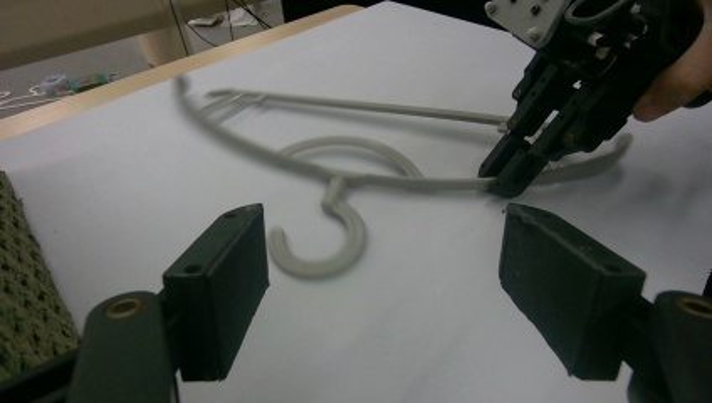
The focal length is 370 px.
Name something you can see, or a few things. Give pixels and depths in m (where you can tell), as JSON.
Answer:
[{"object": "hanger", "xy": [336, 177]}, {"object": "hook", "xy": [355, 235], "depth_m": 0.250}]

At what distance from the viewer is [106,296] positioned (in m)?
0.215

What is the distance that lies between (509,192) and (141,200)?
10.81 inches

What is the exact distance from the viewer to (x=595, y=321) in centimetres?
7.0

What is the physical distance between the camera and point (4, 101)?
1674 millimetres

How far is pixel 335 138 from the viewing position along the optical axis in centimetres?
33.1

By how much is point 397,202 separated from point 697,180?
0.246 meters

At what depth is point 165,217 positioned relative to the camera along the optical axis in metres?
0.262

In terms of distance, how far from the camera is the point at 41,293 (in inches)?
7.56

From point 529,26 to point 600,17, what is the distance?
34 mm

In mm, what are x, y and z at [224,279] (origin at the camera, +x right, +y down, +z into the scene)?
(-27, 16, 74)

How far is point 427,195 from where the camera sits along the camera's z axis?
27.9 cm

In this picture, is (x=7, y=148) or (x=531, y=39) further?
(x=7, y=148)

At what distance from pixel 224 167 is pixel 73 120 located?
18.9 centimetres

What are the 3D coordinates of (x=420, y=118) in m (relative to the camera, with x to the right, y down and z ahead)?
(0.063, -0.082, 0.358)

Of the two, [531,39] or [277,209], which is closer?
[531,39]

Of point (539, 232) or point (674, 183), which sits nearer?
point (539, 232)

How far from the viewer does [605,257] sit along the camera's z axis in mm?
72
